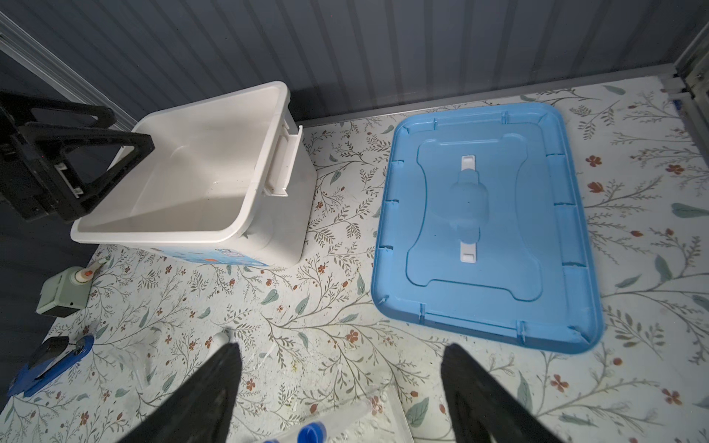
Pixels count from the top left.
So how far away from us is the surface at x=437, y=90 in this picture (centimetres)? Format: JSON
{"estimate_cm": 48.7}
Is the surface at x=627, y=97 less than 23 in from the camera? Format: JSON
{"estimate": true}
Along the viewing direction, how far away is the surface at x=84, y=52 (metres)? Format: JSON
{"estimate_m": 0.550}
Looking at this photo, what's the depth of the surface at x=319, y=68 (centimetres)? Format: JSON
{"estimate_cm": 48.9}
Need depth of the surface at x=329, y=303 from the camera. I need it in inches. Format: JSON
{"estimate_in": 14.5}
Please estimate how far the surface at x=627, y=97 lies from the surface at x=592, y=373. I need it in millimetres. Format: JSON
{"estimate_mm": 362}
